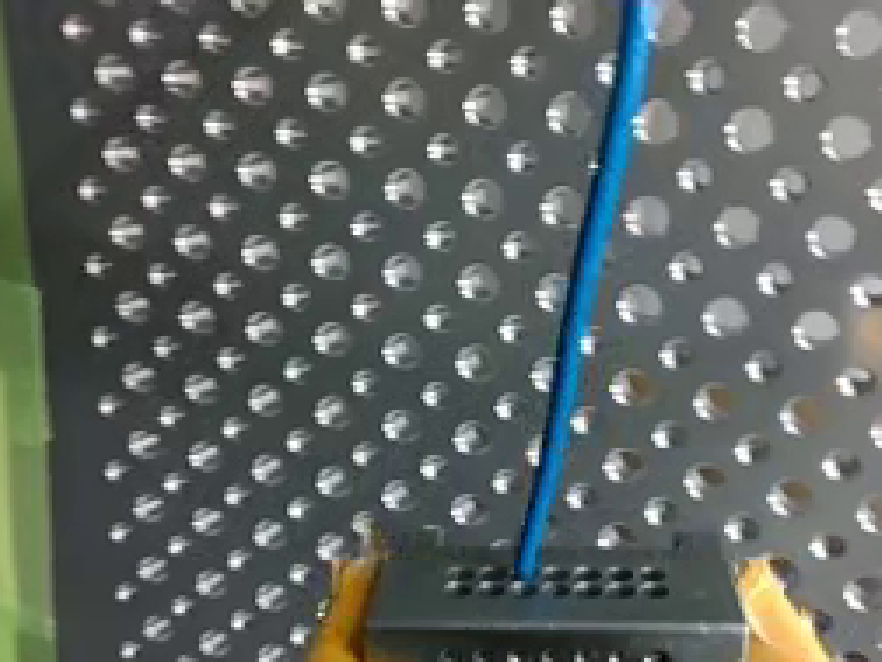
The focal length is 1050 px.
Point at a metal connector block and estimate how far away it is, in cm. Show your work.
Pixel: (600, 639)
Opposite edges: (369, 621), (743, 621)
Span in the image = 743 - 369 = 374 px
Actual span ≈ 4.3 cm
Distance from the camera = focal length × actual span / span in the image = 1050 × 4.3 / 374 = 12.1 cm
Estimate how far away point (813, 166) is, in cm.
22.2
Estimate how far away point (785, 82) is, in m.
0.218
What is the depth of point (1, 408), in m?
0.314
